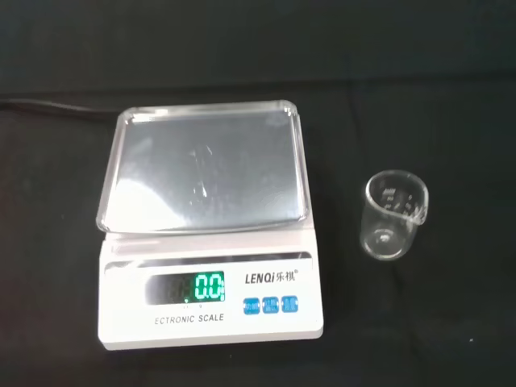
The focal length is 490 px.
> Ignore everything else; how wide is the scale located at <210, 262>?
18.3 centimeters
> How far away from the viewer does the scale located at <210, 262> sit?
42.3 centimeters
